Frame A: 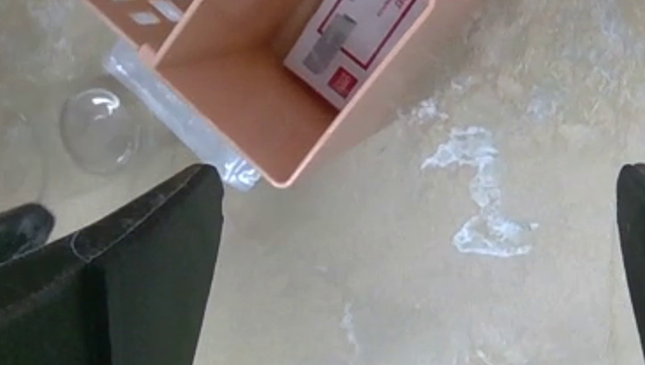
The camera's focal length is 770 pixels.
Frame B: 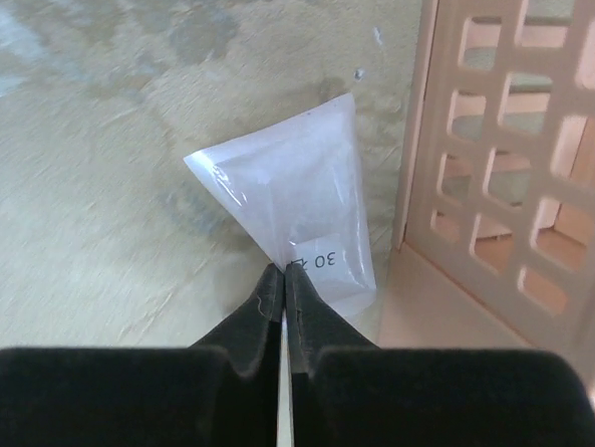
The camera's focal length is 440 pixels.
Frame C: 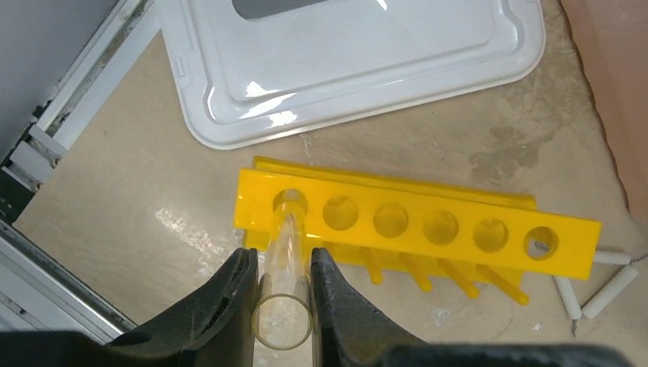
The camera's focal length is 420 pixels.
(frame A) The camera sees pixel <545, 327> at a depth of 0.33 meters.
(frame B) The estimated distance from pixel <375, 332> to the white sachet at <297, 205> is 0.08 meters.
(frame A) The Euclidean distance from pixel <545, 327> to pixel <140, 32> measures 0.20 meters.
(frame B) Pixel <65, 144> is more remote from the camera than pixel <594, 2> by 0.03 meters.
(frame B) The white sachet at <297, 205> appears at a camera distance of 0.15 meters.
